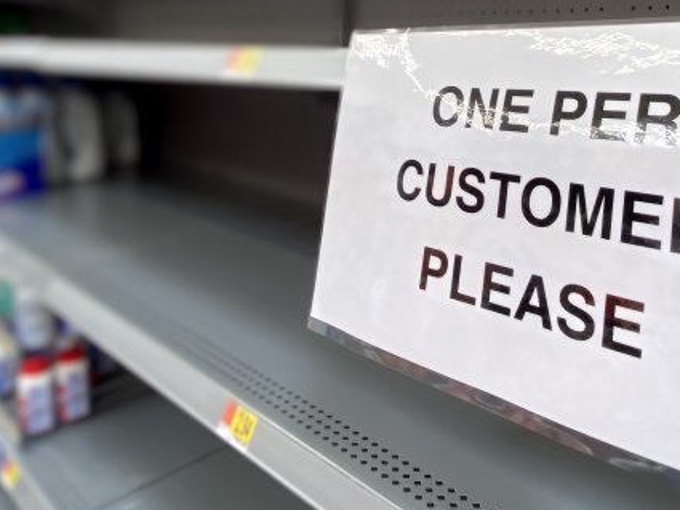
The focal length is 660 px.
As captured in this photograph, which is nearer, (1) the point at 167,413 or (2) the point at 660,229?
(2) the point at 660,229

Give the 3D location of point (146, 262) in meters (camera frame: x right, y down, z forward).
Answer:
(-0.33, 0.01, 1.21)

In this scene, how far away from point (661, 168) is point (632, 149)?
0.02m

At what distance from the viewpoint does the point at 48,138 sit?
1800mm

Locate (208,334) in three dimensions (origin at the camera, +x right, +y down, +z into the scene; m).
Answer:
(-0.17, 0.10, 0.94)

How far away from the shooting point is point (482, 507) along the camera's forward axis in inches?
24.3

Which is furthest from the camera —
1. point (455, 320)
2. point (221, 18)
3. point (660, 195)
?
point (221, 18)

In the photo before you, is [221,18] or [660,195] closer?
[660,195]

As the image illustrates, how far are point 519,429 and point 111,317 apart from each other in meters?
0.59

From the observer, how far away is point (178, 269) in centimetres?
117

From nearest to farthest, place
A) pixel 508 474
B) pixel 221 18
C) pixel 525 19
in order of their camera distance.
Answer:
pixel 508 474, pixel 525 19, pixel 221 18

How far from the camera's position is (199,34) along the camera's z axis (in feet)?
5.80

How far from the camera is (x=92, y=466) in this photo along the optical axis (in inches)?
51.1

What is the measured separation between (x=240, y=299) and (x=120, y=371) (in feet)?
2.18

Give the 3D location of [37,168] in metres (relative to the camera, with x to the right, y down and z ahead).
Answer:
(-0.76, -0.23, 1.78)

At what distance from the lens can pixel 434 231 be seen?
1.85 feet

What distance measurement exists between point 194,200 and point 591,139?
49.5 inches

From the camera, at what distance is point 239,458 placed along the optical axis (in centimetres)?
129

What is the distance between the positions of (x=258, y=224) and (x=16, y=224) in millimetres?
516

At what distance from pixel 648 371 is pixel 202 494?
936 millimetres

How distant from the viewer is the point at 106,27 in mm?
2213

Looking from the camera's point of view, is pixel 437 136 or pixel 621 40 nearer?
pixel 621 40

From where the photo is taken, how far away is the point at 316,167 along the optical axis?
146 centimetres
